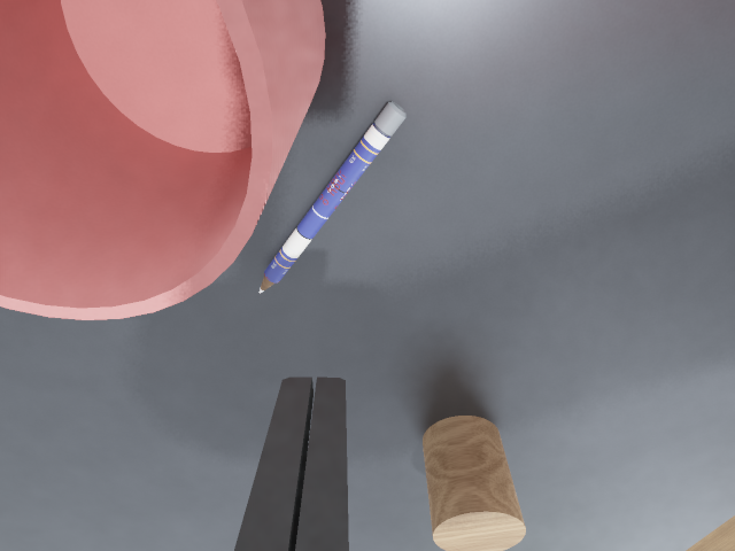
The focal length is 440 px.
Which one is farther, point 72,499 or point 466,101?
point 72,499

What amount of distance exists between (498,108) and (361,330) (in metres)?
0.11

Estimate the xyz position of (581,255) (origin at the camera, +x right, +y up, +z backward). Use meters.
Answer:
(0.088, 0.008, -0.179)

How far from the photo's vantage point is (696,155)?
15.4 cm

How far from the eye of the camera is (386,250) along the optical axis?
17.8 centimetres

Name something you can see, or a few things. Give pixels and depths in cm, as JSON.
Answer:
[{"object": "mug", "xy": [141, 144], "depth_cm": 14.0}, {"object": "pen", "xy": [335, 192], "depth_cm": 15.5}, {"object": "cylinder", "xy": [470, 487], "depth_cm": 20.6}]

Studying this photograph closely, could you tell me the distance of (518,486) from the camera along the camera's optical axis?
0.918ft

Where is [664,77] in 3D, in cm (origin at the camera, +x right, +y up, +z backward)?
(9.5, 6.4, -14.0)

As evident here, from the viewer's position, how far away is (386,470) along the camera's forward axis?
270 mm

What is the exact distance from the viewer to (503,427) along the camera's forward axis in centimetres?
24.5

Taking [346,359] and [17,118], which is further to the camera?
[346,359]

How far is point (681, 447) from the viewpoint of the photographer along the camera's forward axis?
0.26 m

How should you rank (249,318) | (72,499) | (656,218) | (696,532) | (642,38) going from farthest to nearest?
(696,532) → (72,499) → (249,318) → (656,218) → (642,38)

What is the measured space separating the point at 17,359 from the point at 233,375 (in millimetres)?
106

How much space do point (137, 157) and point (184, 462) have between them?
0.20m

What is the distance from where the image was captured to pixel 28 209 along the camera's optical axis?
0.10 metres

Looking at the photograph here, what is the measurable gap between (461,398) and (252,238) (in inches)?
5.40

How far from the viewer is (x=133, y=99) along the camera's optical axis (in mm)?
141
